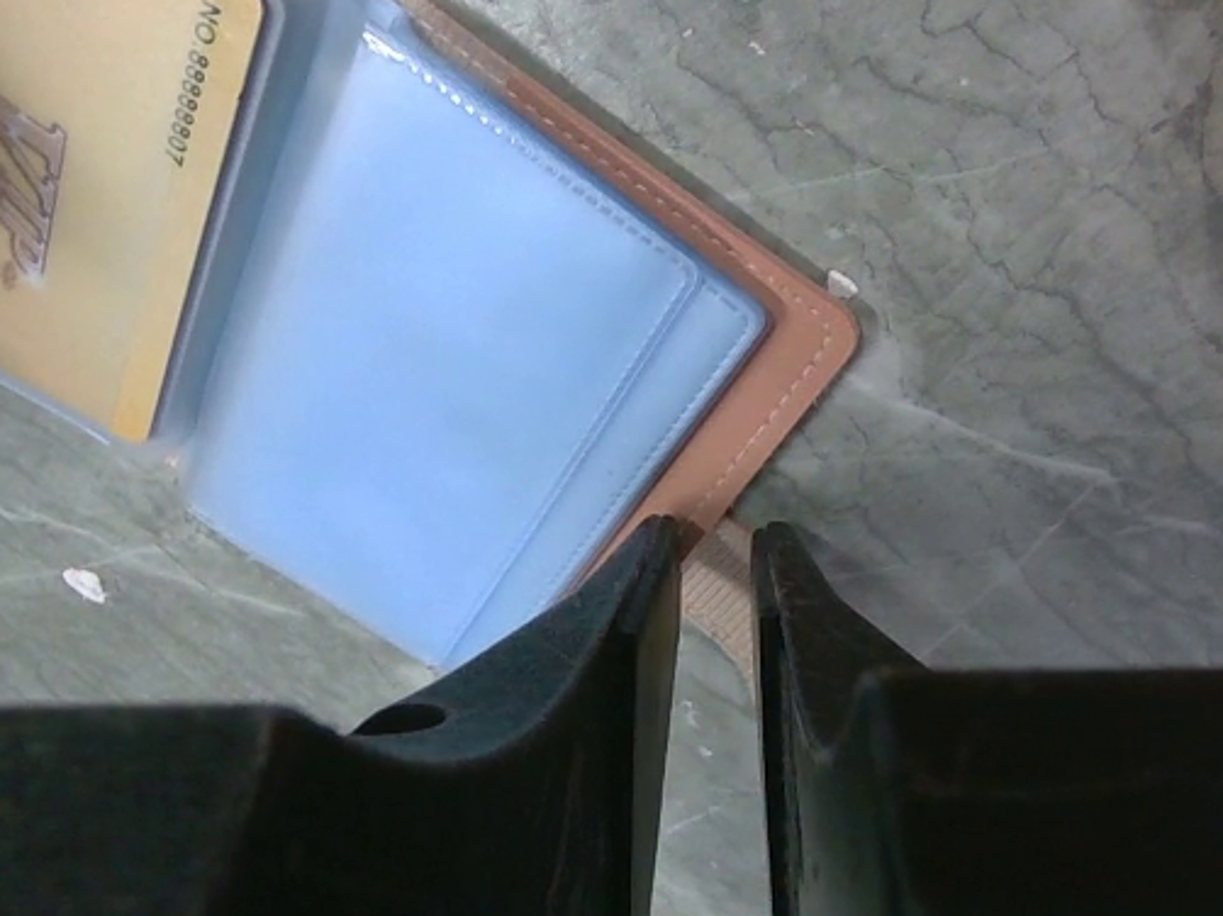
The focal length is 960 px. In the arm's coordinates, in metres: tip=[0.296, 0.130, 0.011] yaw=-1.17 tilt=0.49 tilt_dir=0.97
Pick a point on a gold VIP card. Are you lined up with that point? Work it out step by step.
Gold VIP card: pixel (103, 35)
Spot straight below the gripper: (731, 527)
Gap right in the picture: about -0.084 m
Gap up in the picture: about 0.070 m
Picture right, in the arm's axes = (cos(yaw), sin(yaw)) = (cos(-1.17), sin(-1.17)) = (0.390, -0.921)
Picture up, in the arm's axes = (-sin(yaw), cos(yaw)) = (0.921, 0.390)
Move = gap right * picture right + gap up * picture up = -0.084 * (0.390, -0.921) + 0.070 * (0.921, 0.390) = (0.032, 0.105) m
Target = tip + move = (0.296, 0.130) + (0.032, 0.105) = (0.328, 0.235) m
Length of the move = sqrt(0.032^2 + 0.105^2) = 0.110 m
Lined up (within 0.02 m)? 0.110 >= 0.02, so no
